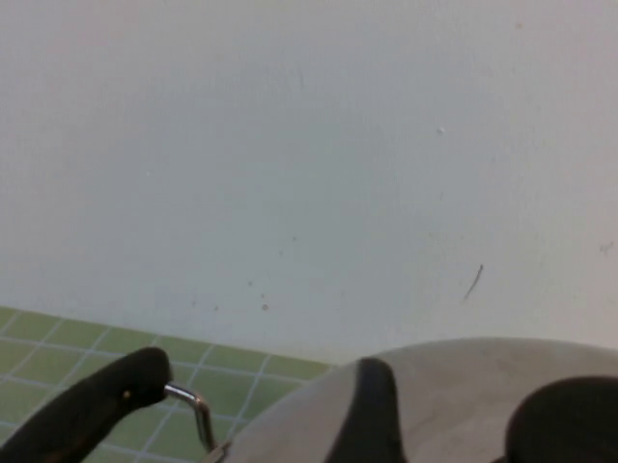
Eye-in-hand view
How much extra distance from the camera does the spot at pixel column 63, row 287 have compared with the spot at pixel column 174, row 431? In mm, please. 113 millimeters
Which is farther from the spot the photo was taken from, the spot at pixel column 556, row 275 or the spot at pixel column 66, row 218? the spot at pixel column 66, row 218
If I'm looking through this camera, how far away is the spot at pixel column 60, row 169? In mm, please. 399 millimeters
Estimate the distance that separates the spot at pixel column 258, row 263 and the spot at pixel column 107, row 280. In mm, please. 126 millimeters
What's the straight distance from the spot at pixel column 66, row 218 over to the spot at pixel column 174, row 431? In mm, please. 177 millimeters
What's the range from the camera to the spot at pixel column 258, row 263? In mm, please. 400 millimeters
